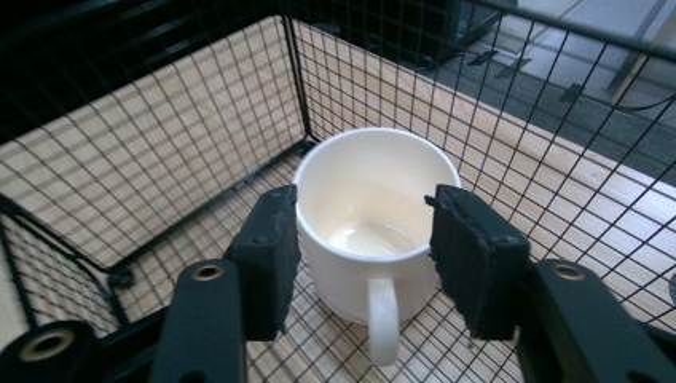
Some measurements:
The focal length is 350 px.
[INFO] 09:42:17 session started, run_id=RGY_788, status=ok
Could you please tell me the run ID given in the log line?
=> The run ID in the log line is RGY_788.
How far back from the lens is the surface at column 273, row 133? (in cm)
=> 34.8 cm from the camera.
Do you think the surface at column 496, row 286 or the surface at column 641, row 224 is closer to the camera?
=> The surface at column 496, row 286, it seems.
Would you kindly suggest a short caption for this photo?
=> Gripper around a white mug
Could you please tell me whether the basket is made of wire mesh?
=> Yes, it is.
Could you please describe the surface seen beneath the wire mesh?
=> Beneath the mesh is a light, wood-look surface.
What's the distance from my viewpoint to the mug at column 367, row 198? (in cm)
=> About 22.6 cm.
